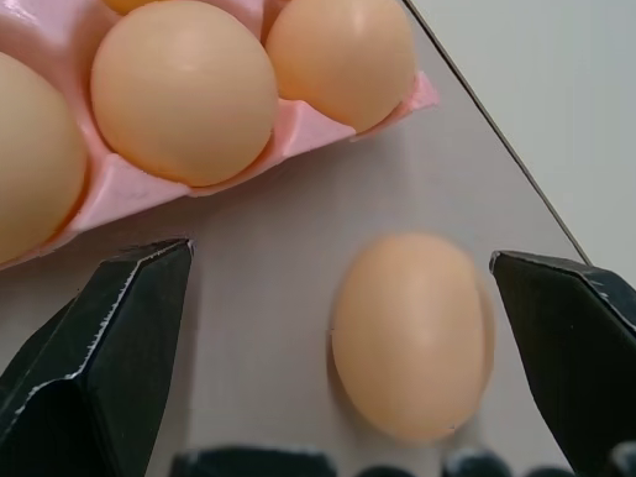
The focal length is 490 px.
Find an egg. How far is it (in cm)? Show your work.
Position in the image: (413, 320)
Endpoints: (412, 234), (412, 443)
Size in pixels = 443 - 234 = 209 px
Real size ≈ 4.7 cm
Distance = focal length * real size / size in pixels = 490 * 4.7 / 209 = 11.0 cm
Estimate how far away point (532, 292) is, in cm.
8.6
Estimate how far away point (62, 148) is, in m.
0.082
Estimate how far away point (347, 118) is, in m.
0.120
